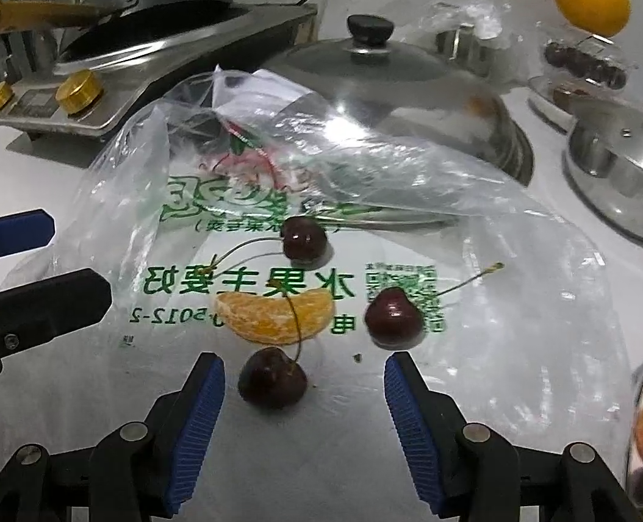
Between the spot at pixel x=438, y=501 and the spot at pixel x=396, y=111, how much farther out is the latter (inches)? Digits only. 7.8
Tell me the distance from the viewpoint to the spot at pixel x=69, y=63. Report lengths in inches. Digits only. 12.2
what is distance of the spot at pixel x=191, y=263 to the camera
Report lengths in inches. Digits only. 8.6
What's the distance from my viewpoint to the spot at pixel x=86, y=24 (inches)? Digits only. 12.7
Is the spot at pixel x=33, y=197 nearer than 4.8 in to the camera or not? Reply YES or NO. NO
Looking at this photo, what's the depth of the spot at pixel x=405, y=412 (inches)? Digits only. 3.8
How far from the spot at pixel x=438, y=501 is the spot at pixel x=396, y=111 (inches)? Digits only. 10.1
